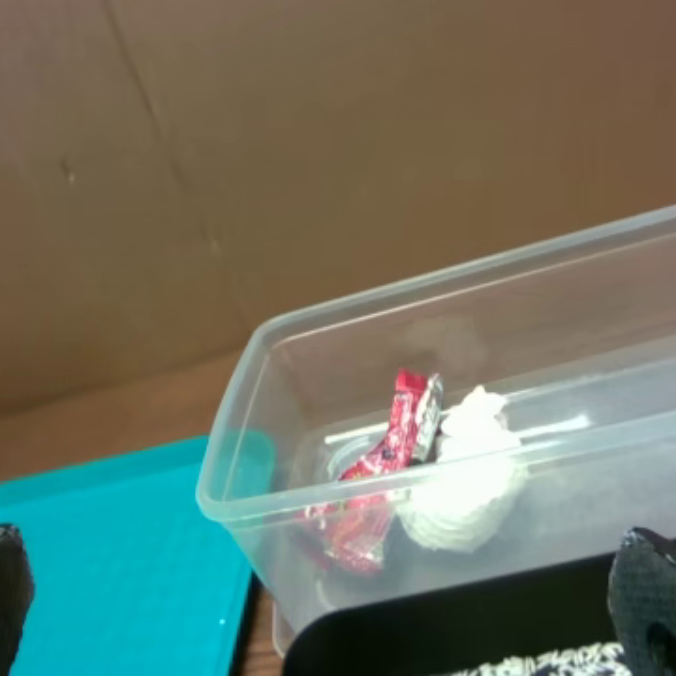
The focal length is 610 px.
Am I, at my fingertips, closer than 70mm to the white tissue at 455,509? (Y/N)
=> N
quick check: the red wrapper left or right of the tool tip
=> right
Tell me the along-axis distance from the gripper's tips to the red wrapper. [millimetres]
=> 121mm
